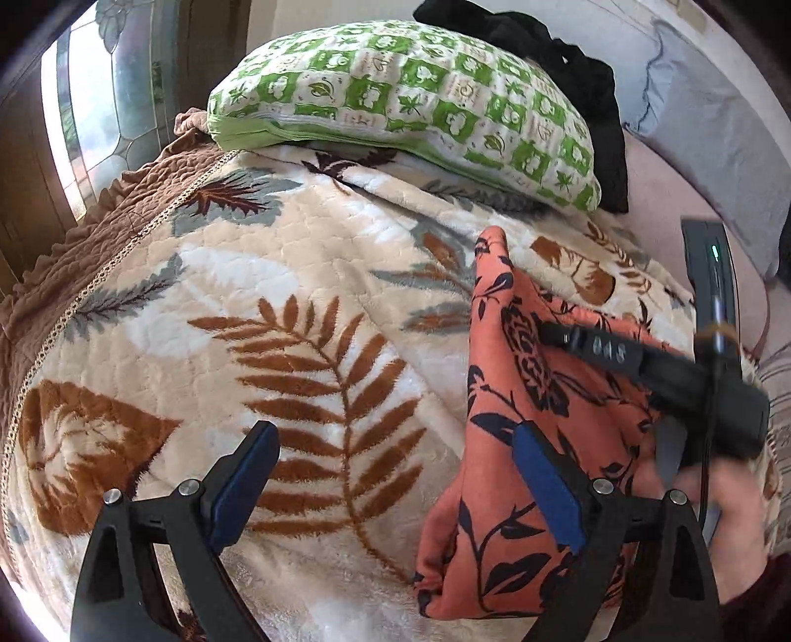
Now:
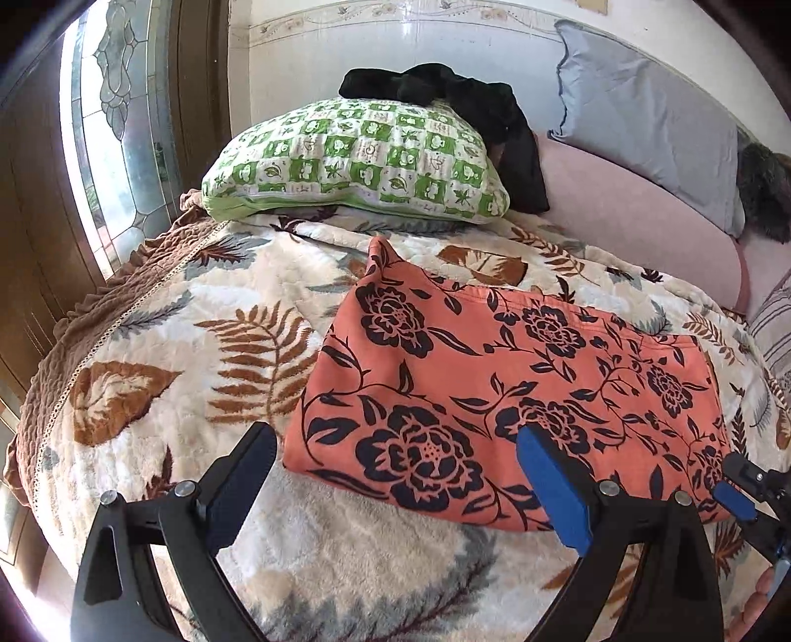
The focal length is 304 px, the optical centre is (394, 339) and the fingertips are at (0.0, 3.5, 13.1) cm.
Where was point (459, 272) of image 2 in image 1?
[565, 285]
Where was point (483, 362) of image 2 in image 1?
[607, 418]
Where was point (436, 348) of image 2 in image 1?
[572, 403]
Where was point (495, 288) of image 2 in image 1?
[600, 313]
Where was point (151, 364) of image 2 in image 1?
[124, 398]
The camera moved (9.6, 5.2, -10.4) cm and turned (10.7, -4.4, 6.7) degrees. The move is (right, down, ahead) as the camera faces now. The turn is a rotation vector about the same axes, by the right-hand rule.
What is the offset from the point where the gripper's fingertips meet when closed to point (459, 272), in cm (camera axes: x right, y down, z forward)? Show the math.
Same point in image 1: (565, 285)
Lens distortion: too large to triangulate
Depth by eye: about 34.9 cm
Right of the camera: about 7.8 cm
Down from the camera: about -7.9 cm
Offset = (right, down, depth) - fingertips = (7.8, -7.9, 34.9) - (0.0, 3.5, 13.1) = (7.8, -11.4, 21.8) cm
Between the fingers? no
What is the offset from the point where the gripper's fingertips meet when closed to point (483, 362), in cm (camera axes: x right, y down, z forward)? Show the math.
Same point in image 1: (607, 418)
Lens distortion: too large to triangulate
Depth by eye: about 24.5 cm
Right of the camera: about 7.4 cm
Down from the camera: about 1.9 cm
Offset = (right, down, depth) - fingertips = (7.4, 1.9, 24.5) - (0.0, 3.5, 13.1) = (7.4, -1.6, 11.4) cm
Between the fingers? no
